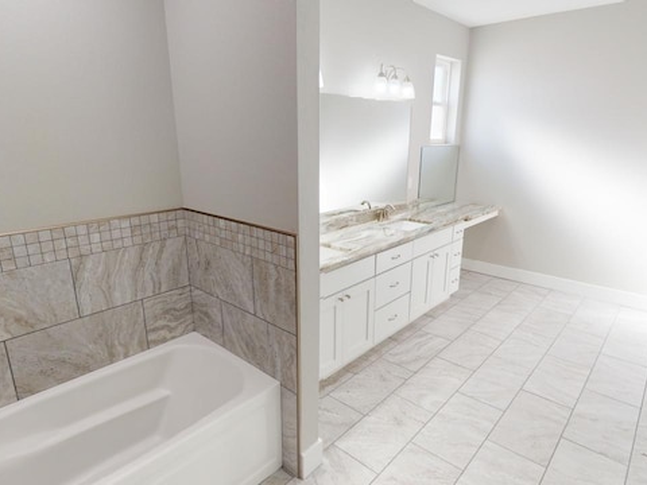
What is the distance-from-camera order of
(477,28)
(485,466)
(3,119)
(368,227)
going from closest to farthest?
(3,119) → (485,466) → (368,227) → (477,28)

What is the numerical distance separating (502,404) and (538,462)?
43 centimetres

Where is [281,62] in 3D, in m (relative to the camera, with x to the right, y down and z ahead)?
(-0.16, -0.67, 1.46)

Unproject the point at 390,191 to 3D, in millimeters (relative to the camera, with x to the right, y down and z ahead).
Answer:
(607, -460, 3609)

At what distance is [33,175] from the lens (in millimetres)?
1604

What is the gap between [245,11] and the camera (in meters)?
1.54

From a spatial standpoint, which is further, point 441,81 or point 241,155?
point 441,81

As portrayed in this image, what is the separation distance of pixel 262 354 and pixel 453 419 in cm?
118

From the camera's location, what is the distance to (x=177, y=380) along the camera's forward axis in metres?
2.11

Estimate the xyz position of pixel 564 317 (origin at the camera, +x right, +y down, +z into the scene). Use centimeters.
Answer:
(211, 66, 349)

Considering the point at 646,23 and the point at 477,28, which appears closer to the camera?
the point at 646,23

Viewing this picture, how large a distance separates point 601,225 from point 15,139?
441 centimetres

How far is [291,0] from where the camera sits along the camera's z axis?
1375 mm

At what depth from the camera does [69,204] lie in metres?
1.73

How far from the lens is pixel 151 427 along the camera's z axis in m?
2.00

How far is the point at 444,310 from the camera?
359 cm

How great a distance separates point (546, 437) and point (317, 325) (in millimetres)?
1414

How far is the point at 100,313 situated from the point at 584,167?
4.08 m

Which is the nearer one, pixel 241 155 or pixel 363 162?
pixel 241 155

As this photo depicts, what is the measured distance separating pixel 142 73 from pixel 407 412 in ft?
7.46

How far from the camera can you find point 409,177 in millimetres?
3842

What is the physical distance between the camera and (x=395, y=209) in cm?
365

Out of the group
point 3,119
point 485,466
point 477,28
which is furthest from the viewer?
point 477,28
